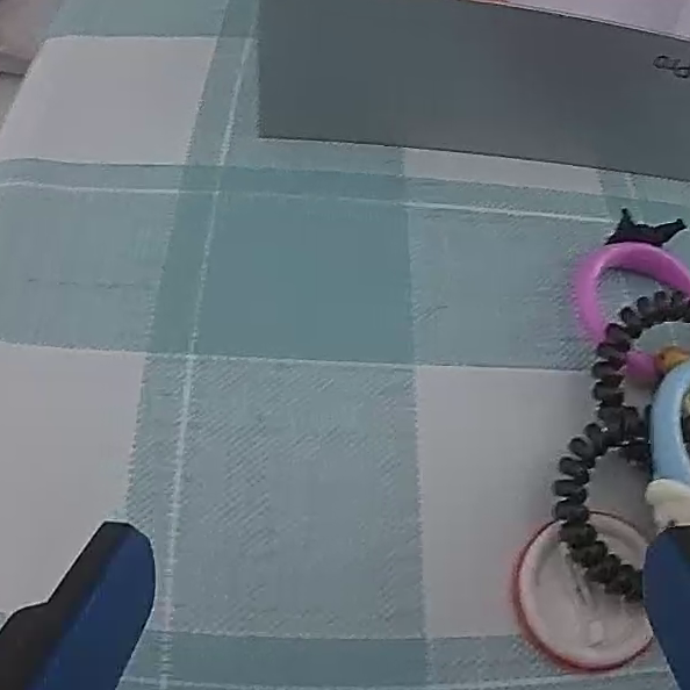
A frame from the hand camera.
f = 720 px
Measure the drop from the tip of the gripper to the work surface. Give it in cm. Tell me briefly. I'd estimate 4.1 centimeters.
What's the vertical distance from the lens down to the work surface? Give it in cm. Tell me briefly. It's 17.0 centimeters up.
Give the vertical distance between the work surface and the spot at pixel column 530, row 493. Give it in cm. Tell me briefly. It's 0.0 centimeters up.
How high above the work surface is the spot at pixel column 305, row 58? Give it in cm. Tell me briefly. It's 3.5 centimeters up.
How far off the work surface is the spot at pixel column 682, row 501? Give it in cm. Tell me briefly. It's 2.9 centimeters up.
